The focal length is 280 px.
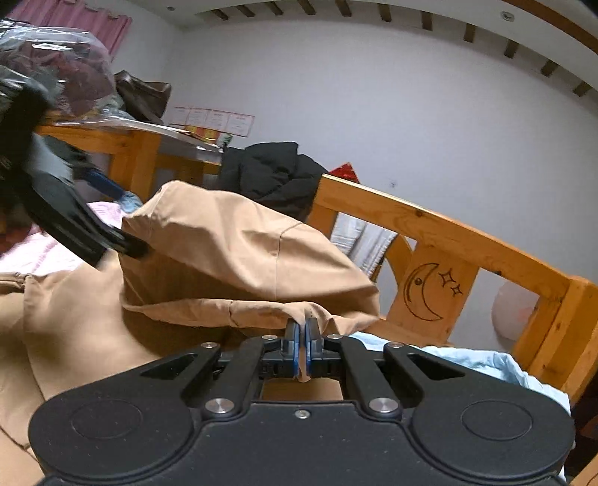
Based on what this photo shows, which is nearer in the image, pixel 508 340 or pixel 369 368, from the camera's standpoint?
pixel 369 368

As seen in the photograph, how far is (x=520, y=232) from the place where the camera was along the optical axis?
1.593 metres

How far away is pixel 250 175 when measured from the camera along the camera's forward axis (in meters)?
0.796

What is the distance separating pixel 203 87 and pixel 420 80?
2.160 metres

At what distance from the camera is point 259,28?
2123 mm

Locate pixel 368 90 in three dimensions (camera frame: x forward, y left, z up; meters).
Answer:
(1.879, -0.518, 1.318)

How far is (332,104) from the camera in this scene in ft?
6.588

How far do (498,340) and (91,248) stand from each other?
7.698 feet

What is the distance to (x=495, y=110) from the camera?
151.8 centimetres

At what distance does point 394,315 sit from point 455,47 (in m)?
2.381

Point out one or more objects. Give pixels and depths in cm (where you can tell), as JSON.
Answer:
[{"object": "wooden bed rail", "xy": [441, 232], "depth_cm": 40.4}, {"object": "light blue sheet", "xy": [482, 363], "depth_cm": 38.2}, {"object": "black jacket", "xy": [273, 176], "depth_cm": 79.4}, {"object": "pink sheet", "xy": [41, 251]}, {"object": "tan garment", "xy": [239, 254]}]

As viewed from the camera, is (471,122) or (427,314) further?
(471,122)

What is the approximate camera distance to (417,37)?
5.370 feet

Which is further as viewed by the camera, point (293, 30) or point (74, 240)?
point (293, 30)

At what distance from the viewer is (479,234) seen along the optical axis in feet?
1.247

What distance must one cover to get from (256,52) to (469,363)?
293.3cm

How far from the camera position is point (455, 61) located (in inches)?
61.51

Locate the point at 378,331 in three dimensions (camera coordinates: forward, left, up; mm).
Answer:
(454, -129, -126)
